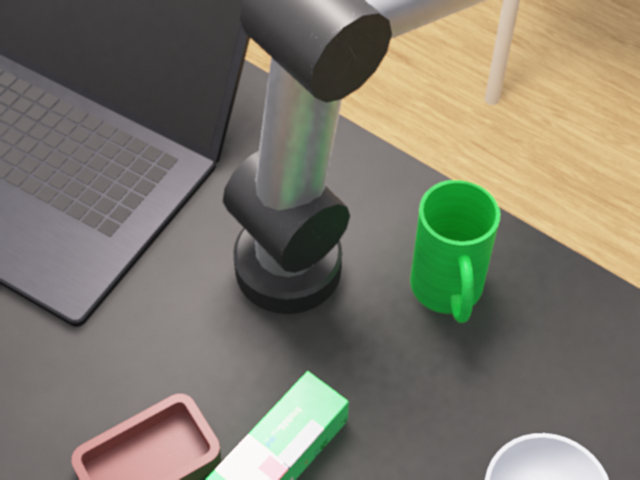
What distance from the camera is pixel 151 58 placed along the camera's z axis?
1.092 m

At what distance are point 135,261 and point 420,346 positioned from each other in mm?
280

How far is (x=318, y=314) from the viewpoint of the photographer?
1015mm

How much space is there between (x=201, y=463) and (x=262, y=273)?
184mm

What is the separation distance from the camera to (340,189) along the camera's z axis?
1096 millimetres

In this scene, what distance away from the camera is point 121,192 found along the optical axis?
1.077 meters

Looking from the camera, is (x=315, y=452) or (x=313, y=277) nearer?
(x=315, y=452)

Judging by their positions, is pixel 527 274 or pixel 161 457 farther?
pixel 527 274

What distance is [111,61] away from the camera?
3.661ft

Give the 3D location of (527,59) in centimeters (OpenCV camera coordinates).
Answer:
(40.4, -35.1, 214.0)

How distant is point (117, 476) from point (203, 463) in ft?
0.250

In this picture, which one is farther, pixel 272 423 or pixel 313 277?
pixel 313 277

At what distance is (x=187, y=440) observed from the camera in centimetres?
94.0

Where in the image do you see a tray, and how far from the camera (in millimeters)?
(152,446), 937 millimeters

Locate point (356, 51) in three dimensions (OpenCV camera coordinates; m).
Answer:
(0.026, -0.135, 0.787)

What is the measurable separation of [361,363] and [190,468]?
0.598 feet

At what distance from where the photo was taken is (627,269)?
186.6cm

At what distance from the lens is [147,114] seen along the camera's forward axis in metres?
1.117
